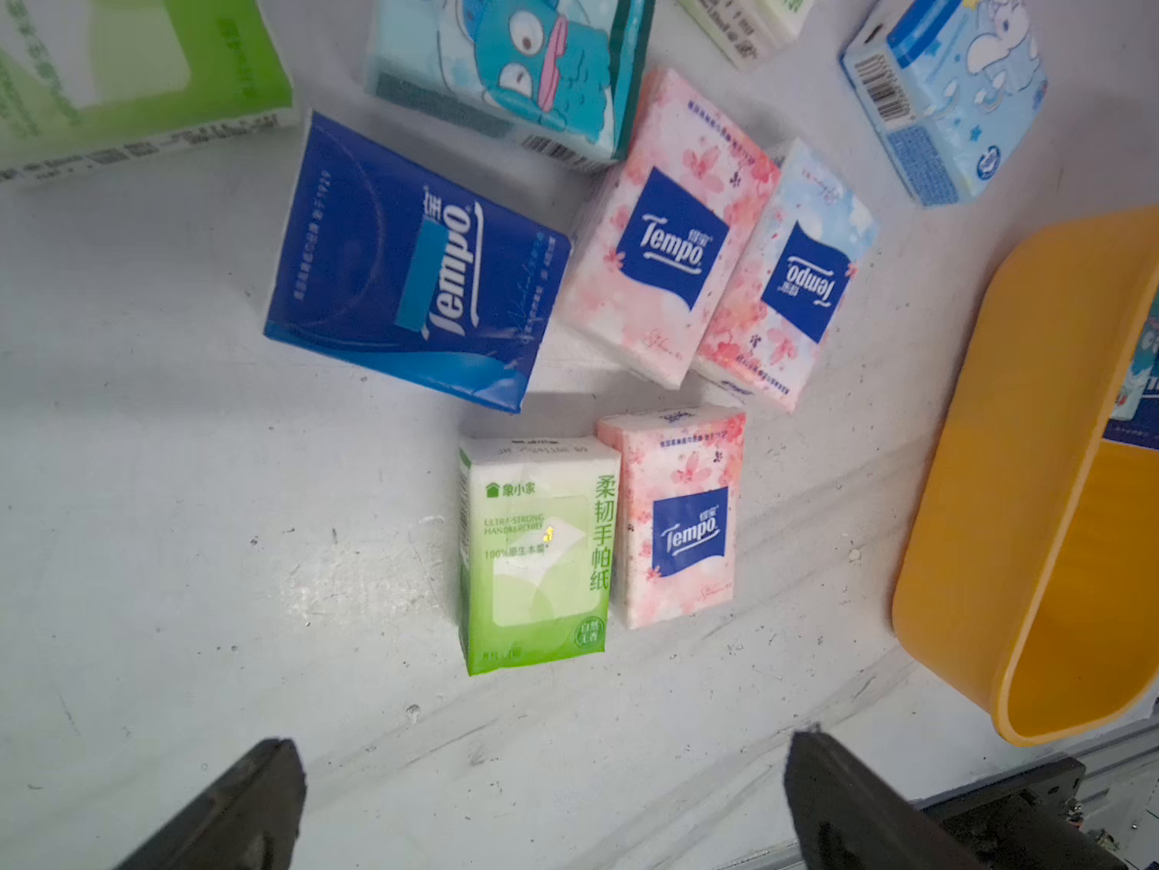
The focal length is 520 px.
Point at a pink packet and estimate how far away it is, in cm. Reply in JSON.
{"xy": [680, 203], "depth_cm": 15.1}
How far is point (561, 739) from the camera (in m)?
0.236
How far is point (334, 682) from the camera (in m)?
0.190
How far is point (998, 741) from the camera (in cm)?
38.7
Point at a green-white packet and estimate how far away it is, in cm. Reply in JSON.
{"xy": [537, 485], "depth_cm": 16.2}
